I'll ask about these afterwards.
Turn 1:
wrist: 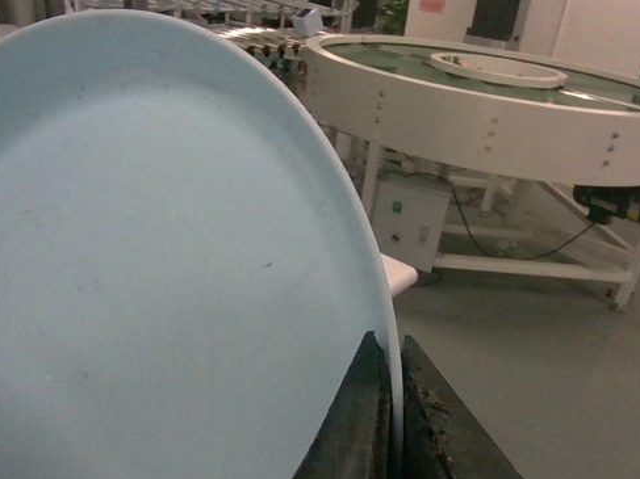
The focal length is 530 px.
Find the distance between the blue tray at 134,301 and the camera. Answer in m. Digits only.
0.134
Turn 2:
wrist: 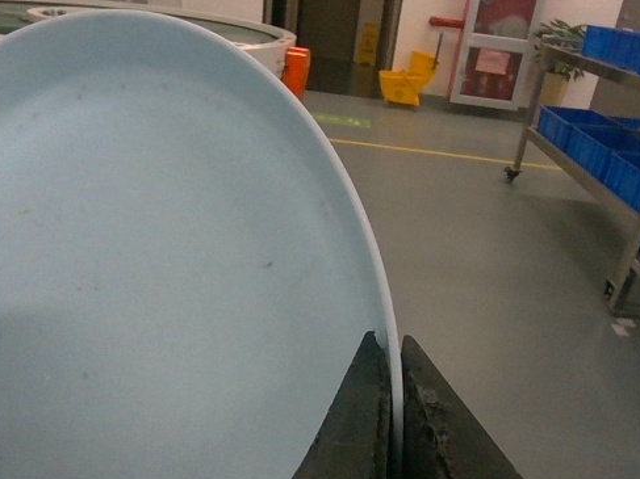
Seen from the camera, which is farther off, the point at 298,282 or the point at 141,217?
point at 141,217
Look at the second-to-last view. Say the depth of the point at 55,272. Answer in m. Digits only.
0.144
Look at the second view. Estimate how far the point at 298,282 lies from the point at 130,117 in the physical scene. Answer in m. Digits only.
0.068
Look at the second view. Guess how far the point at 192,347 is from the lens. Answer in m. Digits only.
0.123
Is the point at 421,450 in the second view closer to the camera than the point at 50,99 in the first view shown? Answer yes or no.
Yes.
